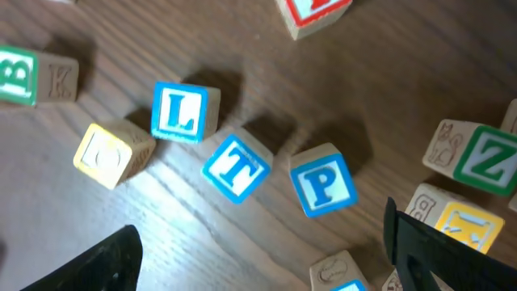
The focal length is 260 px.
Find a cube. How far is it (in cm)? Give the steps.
Position in the image: (186, 104)
Endpoints: (181, 140), (188, 85)
Size in the image = √((188 - 181)² + (140 - 85)²) = 55 px
Actual size ≈ 3.0 cm
Depth = focal length · actual size / size in the image = 260 · 3.0 / 55 = 14.2 cm
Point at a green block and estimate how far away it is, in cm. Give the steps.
Position in the image: (485, 170)
Endpoints: (482, 188), (501, 130)
Size in the image = √((501 - 482)² + (188 - 130)²) = 61 px
Actual size ≈ 3.0 cm
Depth = focal length · actual size / size in the image = 260 · 3.0 / 61 = 12.8 cm
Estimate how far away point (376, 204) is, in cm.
17.1
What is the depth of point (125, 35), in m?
0.166
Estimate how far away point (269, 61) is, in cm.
16.0
